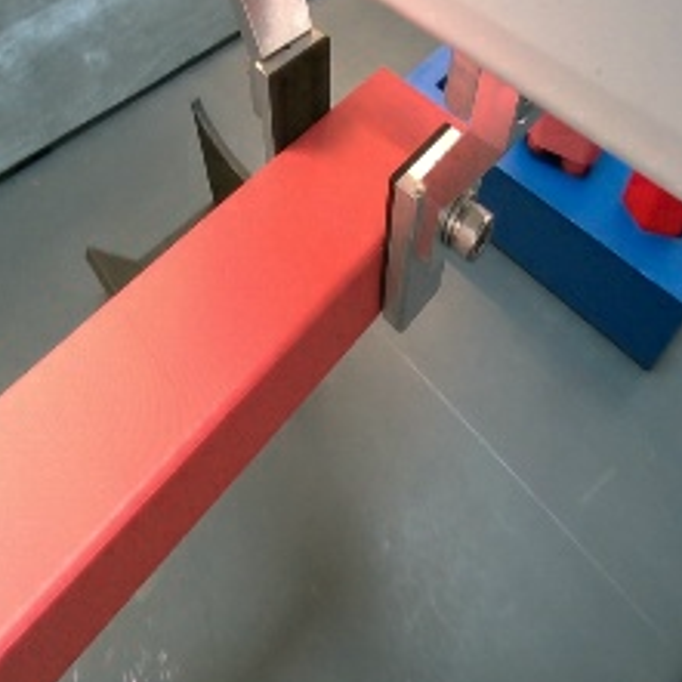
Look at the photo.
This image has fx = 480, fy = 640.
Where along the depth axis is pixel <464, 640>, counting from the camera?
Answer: 0.25 meters.
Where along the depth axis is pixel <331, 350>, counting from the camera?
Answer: 0.14 meters.
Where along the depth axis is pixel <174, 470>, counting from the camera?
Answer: 0.11 meters.
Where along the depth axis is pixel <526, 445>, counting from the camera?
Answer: 0.29 meters.
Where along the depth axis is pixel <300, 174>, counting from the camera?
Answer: 0.14 meters.
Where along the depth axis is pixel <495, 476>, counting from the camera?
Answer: 0.28 meters.
